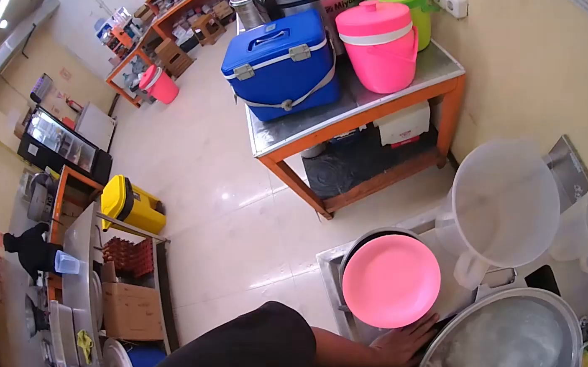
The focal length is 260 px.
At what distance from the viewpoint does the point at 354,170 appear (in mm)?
1533

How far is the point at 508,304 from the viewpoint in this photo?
1.421 ft

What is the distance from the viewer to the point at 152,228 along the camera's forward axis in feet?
6.634

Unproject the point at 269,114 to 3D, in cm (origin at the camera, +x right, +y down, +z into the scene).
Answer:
(-9.0, -24.0, 87.7)

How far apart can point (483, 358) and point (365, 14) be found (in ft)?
3.378

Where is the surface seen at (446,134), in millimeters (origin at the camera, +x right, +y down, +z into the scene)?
(734, -248, 1081)

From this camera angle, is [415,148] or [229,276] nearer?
[415,148]

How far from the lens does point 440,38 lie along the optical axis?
88.1 cm

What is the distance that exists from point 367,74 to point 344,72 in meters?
0.162

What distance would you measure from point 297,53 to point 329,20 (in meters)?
0.233

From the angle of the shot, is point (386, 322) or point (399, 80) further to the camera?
point (399, 80)

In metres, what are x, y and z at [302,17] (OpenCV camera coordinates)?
(0.005, -0.529, 0.700)

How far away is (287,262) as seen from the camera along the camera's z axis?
63.00 inches

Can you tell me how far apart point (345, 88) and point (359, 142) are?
0.700m

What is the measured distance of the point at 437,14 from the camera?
0.796 meters

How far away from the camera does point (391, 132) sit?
1271 millimetres

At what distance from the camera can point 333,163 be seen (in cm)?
156.3

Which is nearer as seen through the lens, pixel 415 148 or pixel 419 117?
pixel 419 117

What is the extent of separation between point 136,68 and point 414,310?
19.284 ft

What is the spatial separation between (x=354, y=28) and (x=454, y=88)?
47.1cm

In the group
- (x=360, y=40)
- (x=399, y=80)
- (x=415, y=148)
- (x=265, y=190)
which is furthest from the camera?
(x=265, y=190)

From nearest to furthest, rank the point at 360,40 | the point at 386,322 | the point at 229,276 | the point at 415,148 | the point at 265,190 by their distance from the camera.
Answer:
the point at 386,322 < the point at 360,40 < the point at 415,148 < the point at 229,276 < the point at 265,190

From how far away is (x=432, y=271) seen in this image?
17.31 inches
